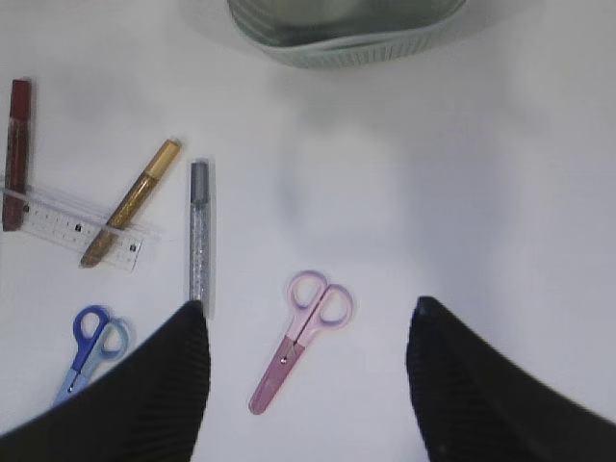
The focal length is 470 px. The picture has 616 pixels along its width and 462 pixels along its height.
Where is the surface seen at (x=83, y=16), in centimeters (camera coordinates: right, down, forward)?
(-19.0, -16.5, 39.9)

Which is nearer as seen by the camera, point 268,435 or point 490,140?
point 490,140

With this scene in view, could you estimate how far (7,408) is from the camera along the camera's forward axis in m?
0.420

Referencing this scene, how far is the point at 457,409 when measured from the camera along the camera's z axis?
8.7 centimetres

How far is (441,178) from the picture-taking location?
0.352 meters

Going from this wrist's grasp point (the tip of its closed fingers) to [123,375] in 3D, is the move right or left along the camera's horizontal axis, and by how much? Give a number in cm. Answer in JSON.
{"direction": "left", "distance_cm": 3.1}

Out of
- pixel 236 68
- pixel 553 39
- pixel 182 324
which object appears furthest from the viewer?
pixel 236 68

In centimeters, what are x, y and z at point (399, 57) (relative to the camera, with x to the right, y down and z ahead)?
(6.7, -11.5, 35.1)

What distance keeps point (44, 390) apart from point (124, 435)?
41.9 centimetres

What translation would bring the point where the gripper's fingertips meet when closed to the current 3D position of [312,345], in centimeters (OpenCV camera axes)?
(0.3, 7.8, 25.0)

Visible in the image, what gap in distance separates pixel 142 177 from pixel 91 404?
1.079ft

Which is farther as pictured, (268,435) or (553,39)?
(268,435)

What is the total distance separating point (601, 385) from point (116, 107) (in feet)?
1.400

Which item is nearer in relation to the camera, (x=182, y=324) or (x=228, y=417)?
(x=182, y=324)

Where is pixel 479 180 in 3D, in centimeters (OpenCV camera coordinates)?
(12.5, -2.4, 34.7)

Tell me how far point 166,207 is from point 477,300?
255 mm

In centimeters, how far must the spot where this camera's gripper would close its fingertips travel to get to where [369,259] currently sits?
24.6

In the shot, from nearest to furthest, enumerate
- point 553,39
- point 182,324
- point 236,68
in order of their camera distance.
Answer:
1. point 182,324
2. point 553,39
3. point 236,68

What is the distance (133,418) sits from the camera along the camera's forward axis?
7.1 centimetres

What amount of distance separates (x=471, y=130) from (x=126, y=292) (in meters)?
0.304

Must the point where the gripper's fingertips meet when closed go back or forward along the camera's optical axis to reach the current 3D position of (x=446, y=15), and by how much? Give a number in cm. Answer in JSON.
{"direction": "forward", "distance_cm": 14.5}

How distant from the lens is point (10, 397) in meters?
0.419

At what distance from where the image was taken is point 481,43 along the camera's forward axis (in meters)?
0.345

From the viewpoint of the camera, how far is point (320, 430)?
14.63 inches

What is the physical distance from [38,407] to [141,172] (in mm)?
226

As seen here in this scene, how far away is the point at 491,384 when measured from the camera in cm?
7.9

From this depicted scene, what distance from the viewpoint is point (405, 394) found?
360 millimetres
